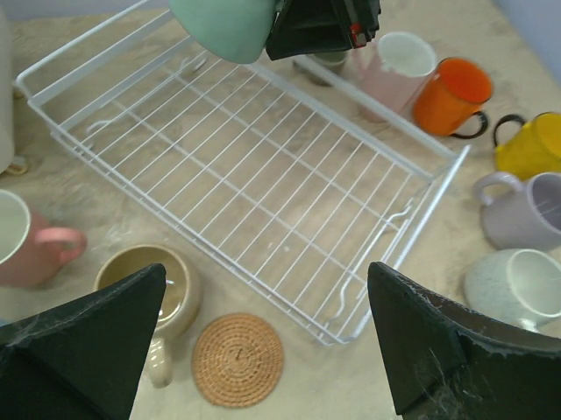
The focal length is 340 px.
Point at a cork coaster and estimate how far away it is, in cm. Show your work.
Position in the image: (238, 356)
Endpoints: (192, 360), (283, 360)
Apparent span = 283 − 192 = 91 px
Real span ≈ 10.0 cm
Depth = focal length × real span ÷ apparent span = 340 × 10.0 ÷ 91 = 37.4 cm
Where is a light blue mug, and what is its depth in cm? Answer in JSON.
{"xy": [232, 28], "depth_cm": 27.0}
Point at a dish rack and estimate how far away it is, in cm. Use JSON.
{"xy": [281, 187], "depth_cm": 47.4}
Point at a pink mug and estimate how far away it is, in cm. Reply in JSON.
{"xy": [33, 255], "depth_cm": 31.6}
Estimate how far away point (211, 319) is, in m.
0.392
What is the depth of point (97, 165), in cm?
44.5
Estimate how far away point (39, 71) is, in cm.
49.0
